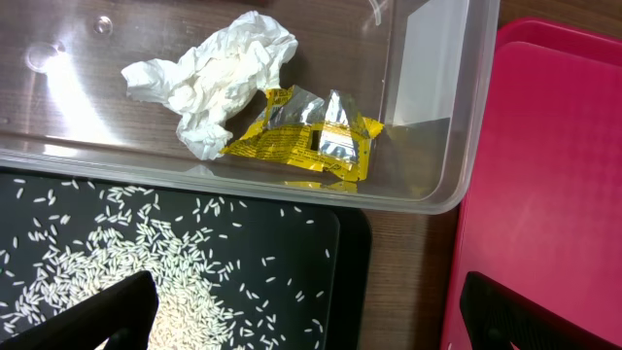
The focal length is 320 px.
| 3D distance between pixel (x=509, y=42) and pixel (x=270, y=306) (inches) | 11.5 |
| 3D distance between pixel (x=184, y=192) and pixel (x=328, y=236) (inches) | 4.3 |
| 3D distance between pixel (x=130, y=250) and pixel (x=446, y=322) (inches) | 9.8 |
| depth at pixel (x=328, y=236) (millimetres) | 239 |
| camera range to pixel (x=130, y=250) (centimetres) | 21.2 |
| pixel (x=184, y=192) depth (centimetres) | 21.8 |
